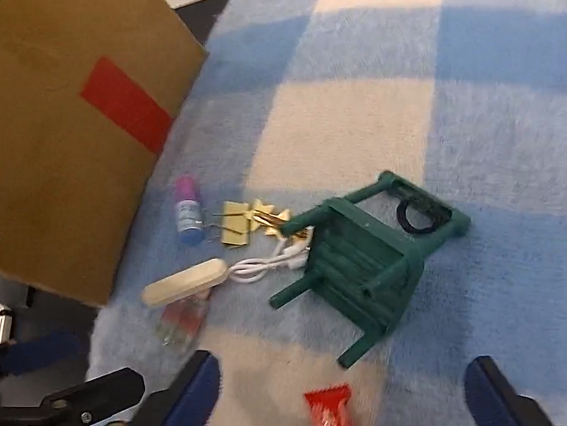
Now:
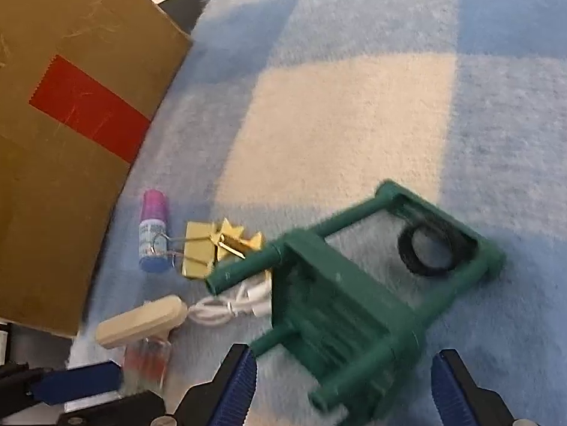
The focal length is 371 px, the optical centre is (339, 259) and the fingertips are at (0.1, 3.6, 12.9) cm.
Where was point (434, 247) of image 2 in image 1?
[420, 216]
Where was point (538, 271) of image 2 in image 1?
[493, 231]
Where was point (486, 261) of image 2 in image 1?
[457, 224]
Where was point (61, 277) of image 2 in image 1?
[99, 251]
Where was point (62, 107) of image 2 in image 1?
[106, 102]
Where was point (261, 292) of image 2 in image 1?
[294, 250]
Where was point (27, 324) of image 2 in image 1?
[63, 293]
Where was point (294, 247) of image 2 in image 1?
[335, 208]
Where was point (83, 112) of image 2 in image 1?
[122, 107]
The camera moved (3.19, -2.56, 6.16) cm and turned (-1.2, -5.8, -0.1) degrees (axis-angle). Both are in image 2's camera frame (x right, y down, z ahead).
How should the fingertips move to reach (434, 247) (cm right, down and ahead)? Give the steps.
In image 1: (420, 216)
Lens distortion: small
With the camera's turn undone = (420, 216) rotated by (1.2, 5.8, 0.1) degrees = (461, 207)
Parallax in y = 207 - 247 = -40 px
Pixels from centre = 207 - 259 = -52 px
Depth = (focal length · move down - pixels from centre · move ahead) / parallax = (371 · (-2.56) - (-52) · 6.16) / (-40) = (-949.76 - (-320.32)) / (-40) = -629.44 / (-40) = 15.7 cm
Right of the camera = (x - centre x) · depth / focal length = (434 - 339) · 15.7 / 371 = 4.0 cm
Down from the camera = (y - centre y) · depth / focal length = (247 - 259) · 15.7 / 371 = -0.5 cm
Offset = (right, down, depth) - fingertips = (4.0, -0.5, 15.7) - (0.1, 3.6, 12.9) = (3.9, -4.1, 2.8) cm
Would closing now pinch that exact spot? no
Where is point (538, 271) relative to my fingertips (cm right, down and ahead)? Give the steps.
In image 1: (493, 231)
Lens distortion: too large to triangulate
Depth by eye ≈ 13.5 cm
Right of the camera ≈ 8.1 cm
Down from the camera ≈ 0.5 cm
Offset = (right, down, depth) - fingertips = (8.1, 0.5, 13.5) - (0.1, 3.6, 12.9) = (8.0, -3.1, 0.6) cm
Would closing now pinch that exact spot? no
